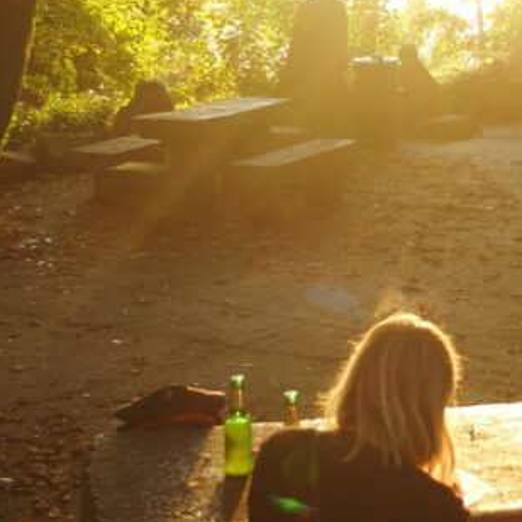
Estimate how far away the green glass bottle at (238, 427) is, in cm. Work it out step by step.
Edges: (237, 374), (238, 480)
True size ≈ 37.7 cm
Size in pixels = √((238 - 237)² + (480 - 374)²) = 106 px
Focal length ≈ 1180 px
Distance from the camera = focal length · true size / size in pixels = 1180 · 37.7 / 106 = 419.7 cm
